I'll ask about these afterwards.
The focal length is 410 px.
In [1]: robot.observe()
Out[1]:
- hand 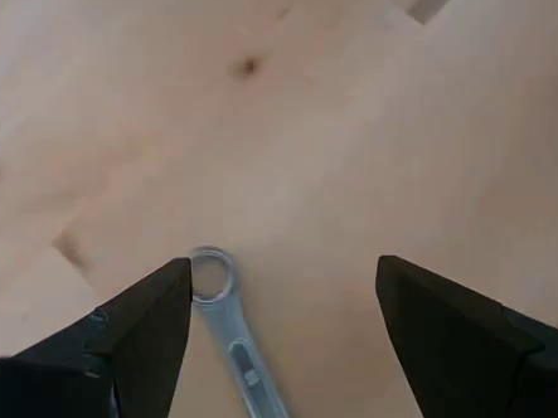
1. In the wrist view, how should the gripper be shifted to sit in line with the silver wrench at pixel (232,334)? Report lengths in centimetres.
Left 1.5 cm and down 3.1 cm
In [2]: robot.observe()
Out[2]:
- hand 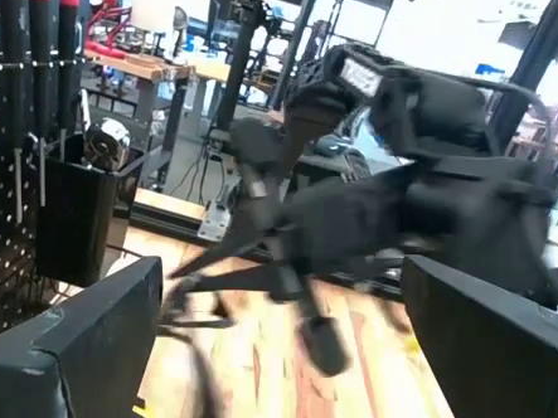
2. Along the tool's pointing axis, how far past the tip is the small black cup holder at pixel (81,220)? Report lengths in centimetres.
About 25.3 cm
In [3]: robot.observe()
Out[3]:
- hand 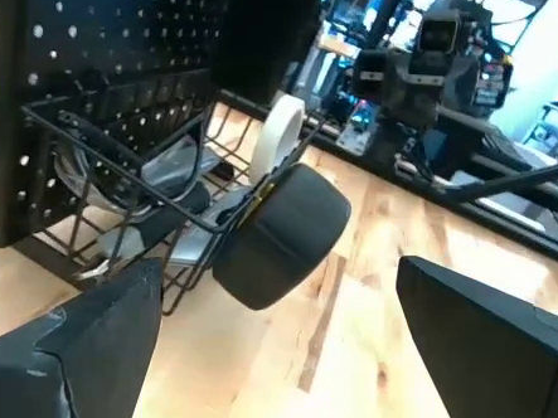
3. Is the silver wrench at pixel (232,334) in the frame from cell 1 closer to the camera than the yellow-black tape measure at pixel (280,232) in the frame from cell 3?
Yes
